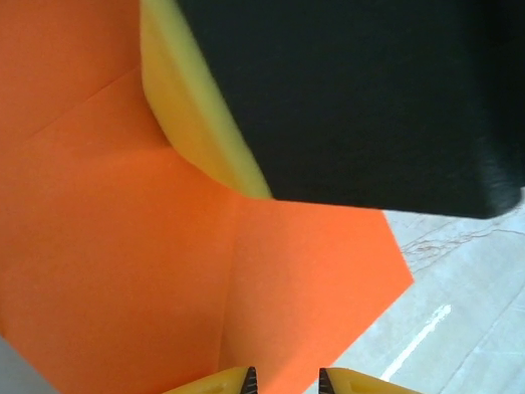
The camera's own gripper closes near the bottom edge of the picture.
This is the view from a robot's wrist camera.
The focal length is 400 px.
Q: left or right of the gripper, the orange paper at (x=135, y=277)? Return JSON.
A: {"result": "left"}
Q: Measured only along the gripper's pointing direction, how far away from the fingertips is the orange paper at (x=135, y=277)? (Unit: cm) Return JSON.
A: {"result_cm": 0.9}
